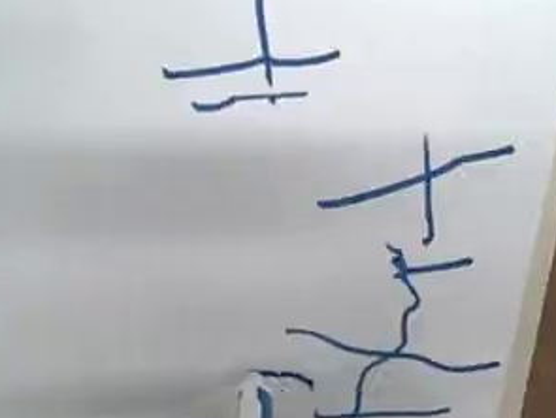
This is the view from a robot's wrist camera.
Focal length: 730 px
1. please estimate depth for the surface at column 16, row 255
249 mm
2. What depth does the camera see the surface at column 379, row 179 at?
253 mm
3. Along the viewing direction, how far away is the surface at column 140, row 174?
247 mm
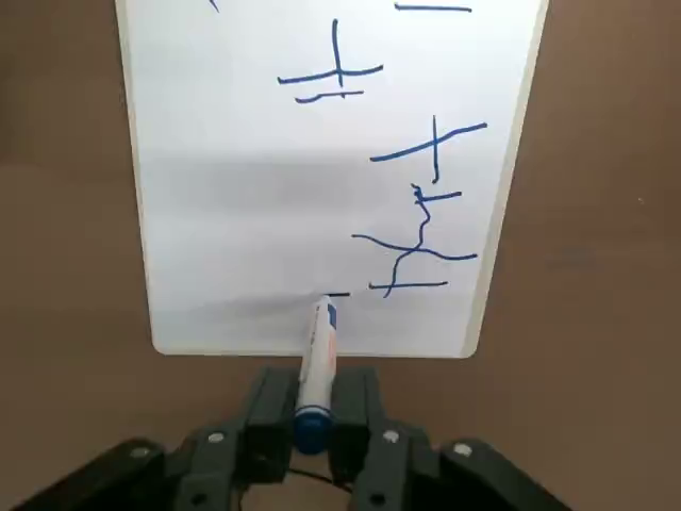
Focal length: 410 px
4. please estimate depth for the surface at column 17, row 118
219 mm
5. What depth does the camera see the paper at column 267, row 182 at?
239 mm
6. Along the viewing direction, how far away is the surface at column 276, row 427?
107 mm
